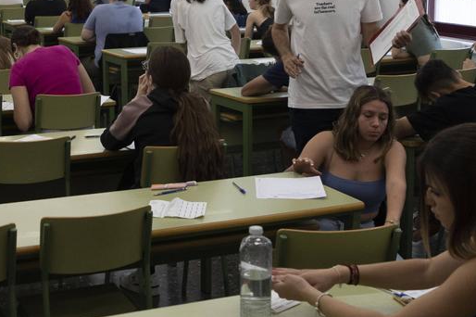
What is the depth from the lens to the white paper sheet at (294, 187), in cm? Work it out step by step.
Edge pixels: (254, 188), (324, 187)
True size across the view ≈ 28.6 cm
Apparent size = √((324 - 254)² + (188 - 187)²) = 70 px
Focal length ≈ 930 px
Distance from the camera = focal length · true size / apparent size = 930 · 28.6 / 70 = 380.0 cm
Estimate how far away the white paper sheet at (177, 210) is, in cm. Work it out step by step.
Edge pixels: (150, 207), (206, 210)
True size across the view ≈ 21.6 cm
Apparent size = √((206 - 150)² + (210 - 207)²) = 56 px
Distance from the camera = focal length · true size / apparent size = 930 · 21.6 / 56 = 358.7 cm
